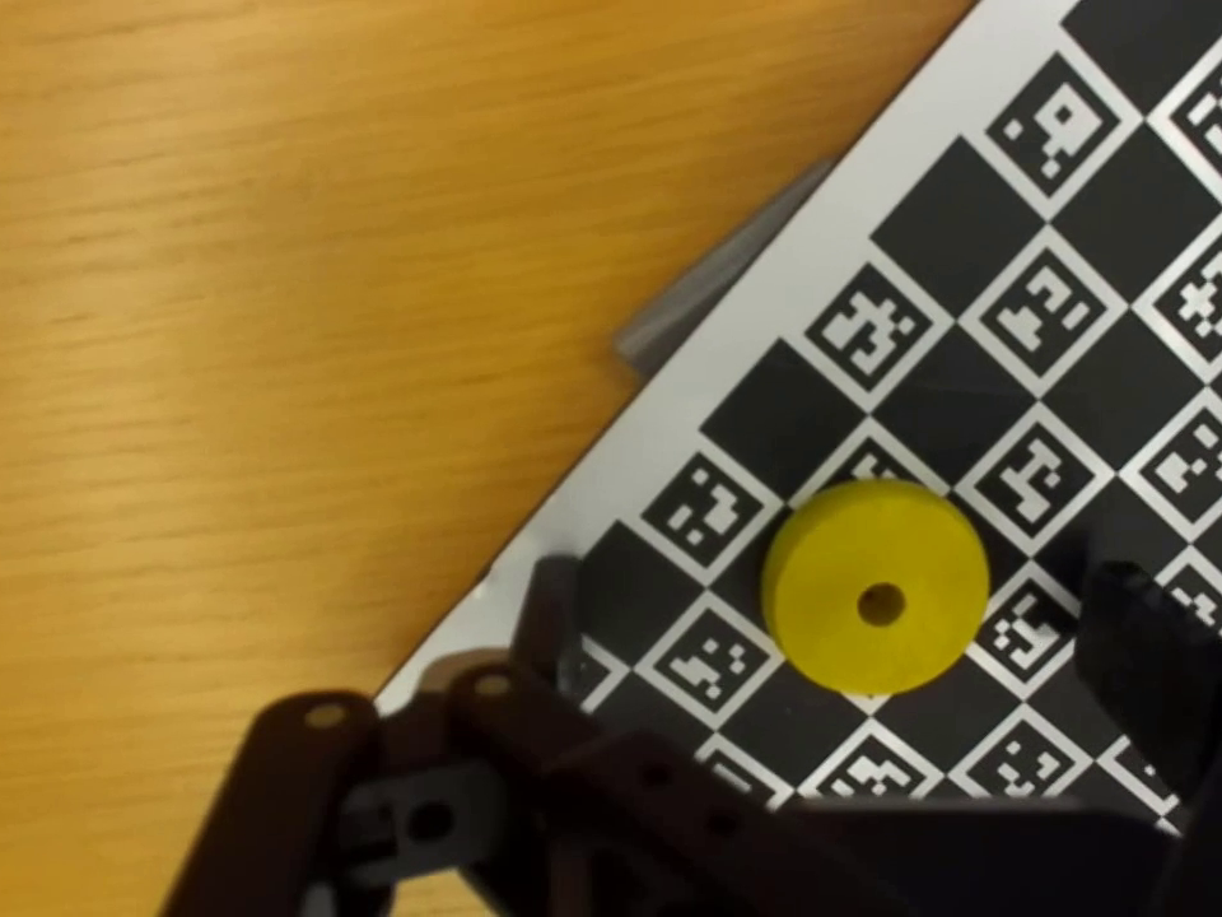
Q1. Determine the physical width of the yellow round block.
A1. Side to side, the width of the yellow round block is about 3.7 cm.

